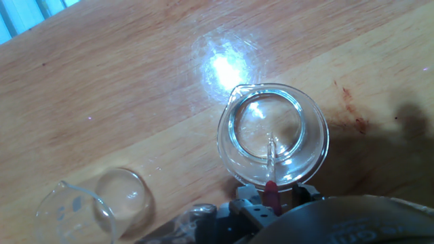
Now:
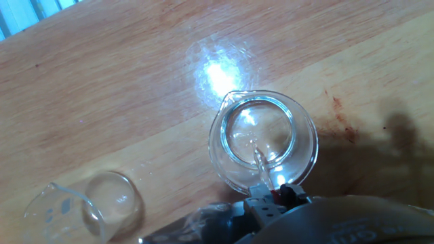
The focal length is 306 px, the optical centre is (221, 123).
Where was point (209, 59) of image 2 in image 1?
[216, 53]
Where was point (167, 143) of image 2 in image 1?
[176, 138]
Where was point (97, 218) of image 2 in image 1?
[108, 215]
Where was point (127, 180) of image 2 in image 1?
[136, 176]
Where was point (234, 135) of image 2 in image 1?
[243, 129]
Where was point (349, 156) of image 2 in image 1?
[360, 147]
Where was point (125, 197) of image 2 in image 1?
[135, 193]
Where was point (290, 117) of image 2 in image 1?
[299, 110]
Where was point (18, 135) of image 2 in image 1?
[28, 134]
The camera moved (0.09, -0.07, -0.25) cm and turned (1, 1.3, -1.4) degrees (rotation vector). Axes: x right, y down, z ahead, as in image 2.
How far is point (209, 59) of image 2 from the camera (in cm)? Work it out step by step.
Match in image 1: (216, 53)
Lens distortion: small
With the camera's turn undone = (216, 53) rotated by (-1, -1.3, 1.4) degrees = (211, 58)
Parallax in x = 211 − 209 = 2 px, too small to triangulate
Depth ≈ 32.7 cm
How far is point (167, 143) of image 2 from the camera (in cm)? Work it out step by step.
Match in image 1: (176, 138)
Lens distortion: small
With the camera's turn undone = (176, 138) rotated by (-1, -1.3, 1.4) degrees = (168, 142)
Parallax in x = 168 − 167 = 1 px, too small to triangulate
Depth ≈ 33.6 cm
